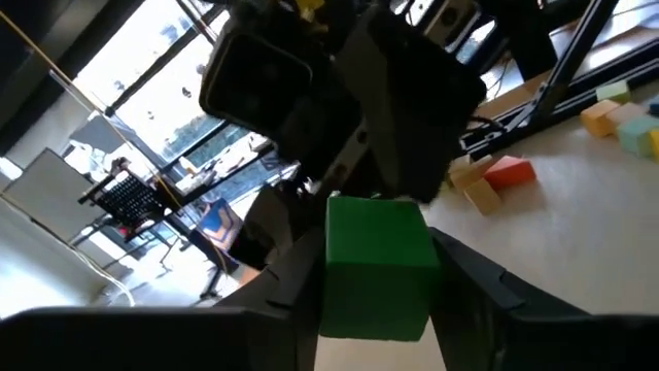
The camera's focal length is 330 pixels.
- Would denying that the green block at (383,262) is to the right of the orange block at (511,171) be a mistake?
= no
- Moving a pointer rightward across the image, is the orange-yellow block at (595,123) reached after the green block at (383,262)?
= yes
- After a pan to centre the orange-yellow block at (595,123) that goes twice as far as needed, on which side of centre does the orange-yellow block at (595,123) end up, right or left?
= left
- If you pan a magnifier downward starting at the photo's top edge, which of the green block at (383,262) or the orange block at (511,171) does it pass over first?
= the orange block
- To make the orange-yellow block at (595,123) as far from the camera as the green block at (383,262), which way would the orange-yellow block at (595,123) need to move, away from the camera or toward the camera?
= toward the camera
